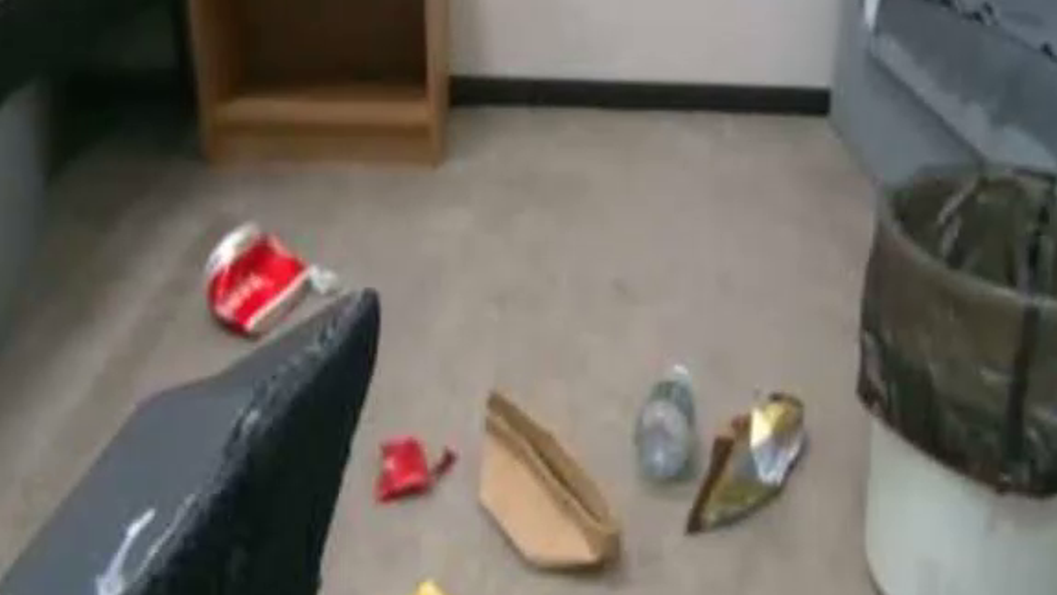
### Please estimate the real-world length of the gold foil packet seen at (755, 455), taking its longest visible dimension. (Unit: centimeters)
Judging from the image, the gold foil packet seen at (755, 455) is about 15.8 cm long.

### Which is farther from the spot the photo was taken from, the gold foil packet seen at (755, 455) or the trash can?
Between the gold foil packet seen at (755, 455) and the trash can, the object deeper in the scene is the gold foil packet.

